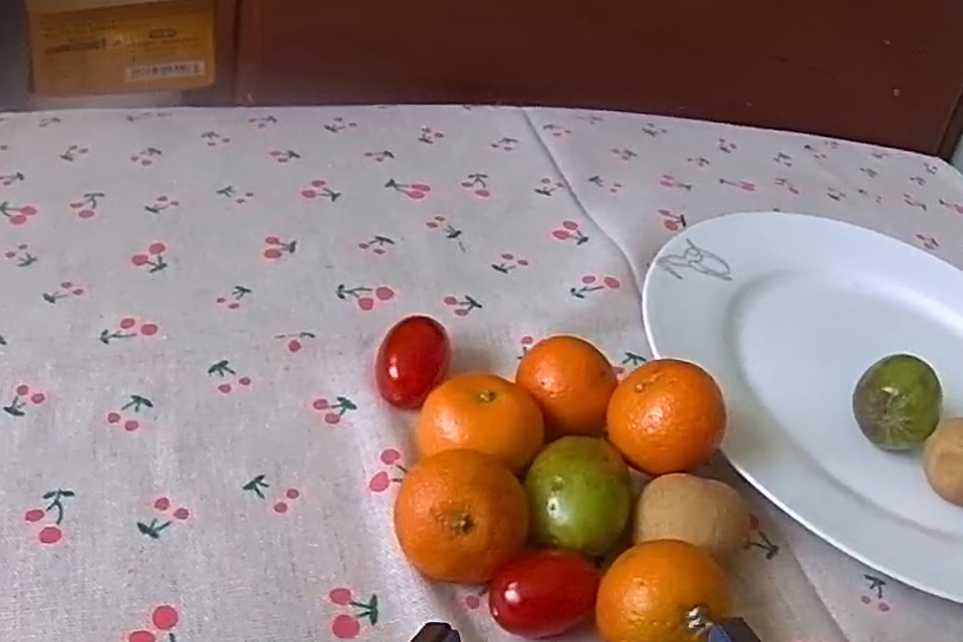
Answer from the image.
### Does the red cherry tomato seen at [543, 590] span less than 1 cm in width? Reply YES or NO.
NO.

### From the viewpoint of the camera, is the cherry-print cloth seen at [77, 440] to the right or left of the green fruit seen at [897, 398]?
left

### Does the red cherry tomato seen at [543, 590] appear to the left or to the right of the white plate seen at [785, 308] in the frame?
left

### For the white plate seen at [785, 308] to reach the red cherry tomato seen at [543, 590], which depth direction relative to the camera is needed: farther or closer?
closer

### Judging by depth from the camera, is the cherry-print cloth seen at [77, 440] farther or closer than the white plate seen at [785, 308]?
closer

### Going by the picture alone, is the green fruit seen at [897, 398] up or down from the red cherry tomato seen at [543, 590]? One word.
up

